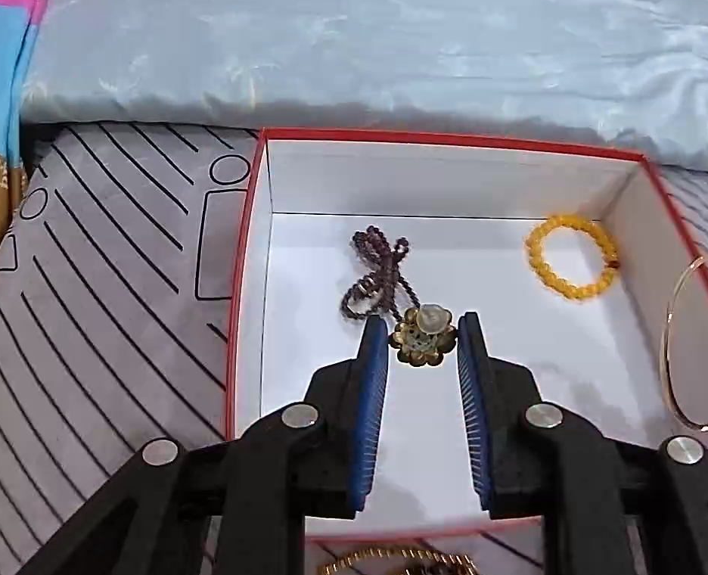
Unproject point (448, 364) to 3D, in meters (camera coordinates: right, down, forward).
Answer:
(0.047, 0.040, 0.231)

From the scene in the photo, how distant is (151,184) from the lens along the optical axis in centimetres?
27.3

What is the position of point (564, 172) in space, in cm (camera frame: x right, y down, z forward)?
(12.4, -6.6, 24.9)

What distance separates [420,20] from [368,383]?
0.349 metres

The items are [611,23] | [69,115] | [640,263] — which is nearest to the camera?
[640,263]

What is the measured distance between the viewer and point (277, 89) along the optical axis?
0.277 meters

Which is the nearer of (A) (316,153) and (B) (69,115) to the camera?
(A) (316,153)

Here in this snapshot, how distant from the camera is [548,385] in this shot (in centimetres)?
22.6

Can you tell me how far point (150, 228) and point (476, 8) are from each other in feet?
1.124

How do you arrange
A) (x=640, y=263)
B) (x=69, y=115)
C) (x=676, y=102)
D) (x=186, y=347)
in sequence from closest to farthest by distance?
(x=186, y=347) → (x=640, y=263) → (x=69, y=115) → (x=676, y=102)

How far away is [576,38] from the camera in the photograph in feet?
1.194

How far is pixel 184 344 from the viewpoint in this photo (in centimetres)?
22.5

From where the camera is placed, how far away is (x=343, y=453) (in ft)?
0.261

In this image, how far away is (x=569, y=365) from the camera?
0.233 m

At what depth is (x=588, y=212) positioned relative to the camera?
0.923ft

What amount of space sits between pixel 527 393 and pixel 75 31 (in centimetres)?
40.8

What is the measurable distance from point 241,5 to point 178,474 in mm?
368

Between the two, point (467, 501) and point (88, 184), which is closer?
point (467, 501)

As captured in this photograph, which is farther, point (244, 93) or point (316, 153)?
point (244, 93)

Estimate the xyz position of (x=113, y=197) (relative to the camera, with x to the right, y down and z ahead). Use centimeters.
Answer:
(-15.5, -5.0, 26.5)

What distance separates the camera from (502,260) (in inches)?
10.54

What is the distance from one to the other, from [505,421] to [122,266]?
22.8cm

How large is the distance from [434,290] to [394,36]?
0.208m
